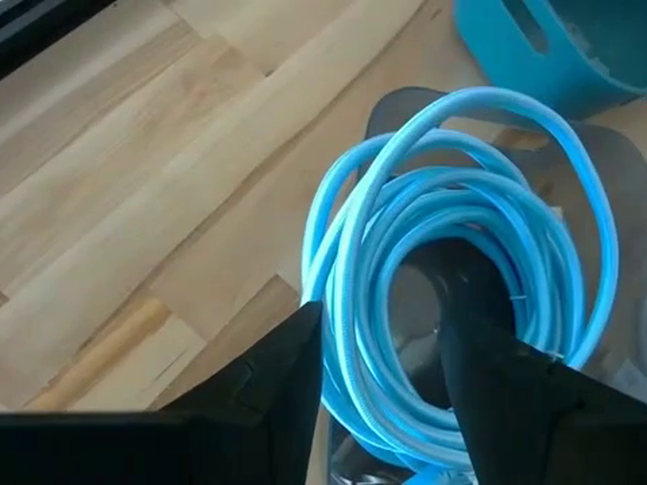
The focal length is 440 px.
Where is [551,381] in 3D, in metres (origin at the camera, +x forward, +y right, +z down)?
(0.065, 0.035, 0.021)

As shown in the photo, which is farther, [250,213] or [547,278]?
[250,213]

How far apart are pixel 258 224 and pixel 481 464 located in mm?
191

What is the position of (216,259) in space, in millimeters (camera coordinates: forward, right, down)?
(245, -59, 9)

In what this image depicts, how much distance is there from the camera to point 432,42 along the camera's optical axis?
295 millimetres

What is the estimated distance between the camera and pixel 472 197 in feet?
0.649

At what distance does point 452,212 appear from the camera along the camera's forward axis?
198mm

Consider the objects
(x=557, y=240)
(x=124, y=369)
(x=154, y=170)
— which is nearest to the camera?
(x=557, y=240)

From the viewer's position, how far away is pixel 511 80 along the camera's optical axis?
270 mm

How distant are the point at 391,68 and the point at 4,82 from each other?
0.227 meters

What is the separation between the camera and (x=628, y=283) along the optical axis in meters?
0.274

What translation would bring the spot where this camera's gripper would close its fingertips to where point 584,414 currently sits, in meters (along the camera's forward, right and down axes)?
(-0.053, 0.019, 0.003)

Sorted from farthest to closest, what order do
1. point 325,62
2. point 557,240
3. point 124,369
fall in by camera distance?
point 325,62, point 124,369, point 557,240

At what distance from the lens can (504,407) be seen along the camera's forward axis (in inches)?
2.79

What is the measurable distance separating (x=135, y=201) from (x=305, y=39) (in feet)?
0.480

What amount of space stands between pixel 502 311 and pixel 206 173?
0.592 ft

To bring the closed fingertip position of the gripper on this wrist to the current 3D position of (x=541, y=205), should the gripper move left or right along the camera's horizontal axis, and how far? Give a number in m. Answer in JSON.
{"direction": "right", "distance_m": 0.084}

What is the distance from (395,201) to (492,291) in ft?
0.292

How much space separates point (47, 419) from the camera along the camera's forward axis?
37 millimetres

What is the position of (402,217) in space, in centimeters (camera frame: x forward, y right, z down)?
(18.2, 3.3, -1.0)

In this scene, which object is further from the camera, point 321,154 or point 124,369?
point 321,154

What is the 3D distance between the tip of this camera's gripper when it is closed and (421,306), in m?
0.124

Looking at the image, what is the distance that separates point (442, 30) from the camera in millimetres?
298

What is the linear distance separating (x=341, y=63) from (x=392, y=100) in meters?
0.041

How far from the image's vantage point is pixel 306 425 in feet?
0.276

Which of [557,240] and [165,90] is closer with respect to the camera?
[557,240]

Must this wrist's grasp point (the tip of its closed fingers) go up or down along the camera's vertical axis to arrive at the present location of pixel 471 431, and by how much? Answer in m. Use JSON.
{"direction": "down", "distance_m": 0.018}
